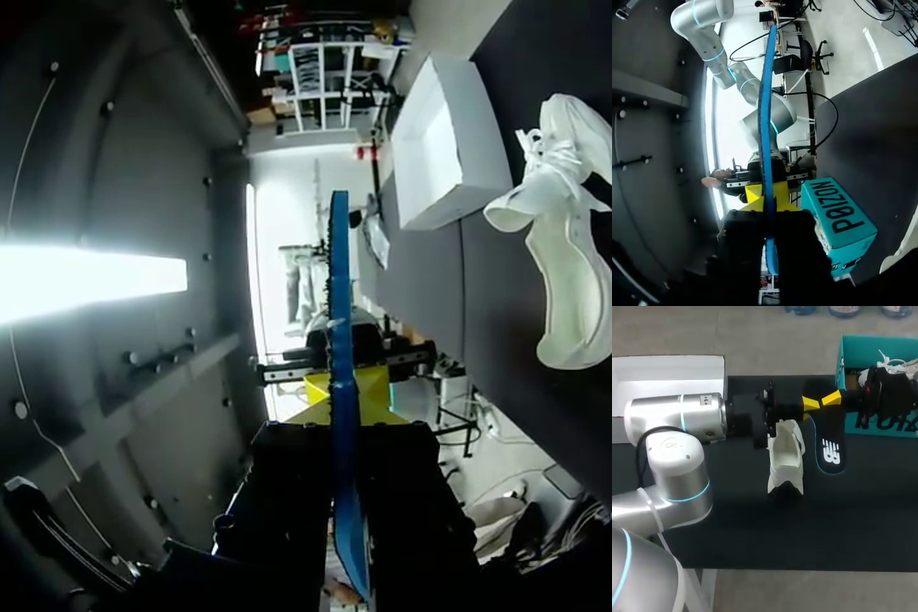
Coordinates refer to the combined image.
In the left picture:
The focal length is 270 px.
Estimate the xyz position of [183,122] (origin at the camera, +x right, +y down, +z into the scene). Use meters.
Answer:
(-2.077, -2.813, 3.225)

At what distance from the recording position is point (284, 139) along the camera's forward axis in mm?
4336

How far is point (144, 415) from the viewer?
6.977 feet

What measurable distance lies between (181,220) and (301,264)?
2949 mm

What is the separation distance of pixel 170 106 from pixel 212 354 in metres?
3.87

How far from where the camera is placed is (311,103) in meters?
3.51

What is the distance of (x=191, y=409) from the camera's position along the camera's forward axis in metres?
3.69

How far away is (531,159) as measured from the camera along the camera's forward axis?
15.6cm

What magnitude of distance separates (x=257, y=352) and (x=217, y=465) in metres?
2.30

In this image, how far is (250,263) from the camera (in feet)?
15.69

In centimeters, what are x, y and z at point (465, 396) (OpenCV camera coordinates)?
(117.4, 70.2, 168.5)

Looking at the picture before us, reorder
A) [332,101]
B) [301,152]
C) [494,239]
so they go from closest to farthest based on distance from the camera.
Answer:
[494,239] < [332,101] < [301,152]

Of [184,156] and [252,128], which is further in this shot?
[252,128]

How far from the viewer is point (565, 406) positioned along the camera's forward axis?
0.21 meters

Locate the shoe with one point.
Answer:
[575,255]

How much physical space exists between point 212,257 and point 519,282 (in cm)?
494.0

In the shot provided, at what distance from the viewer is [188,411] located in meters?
3.58

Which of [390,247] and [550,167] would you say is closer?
[550,167]
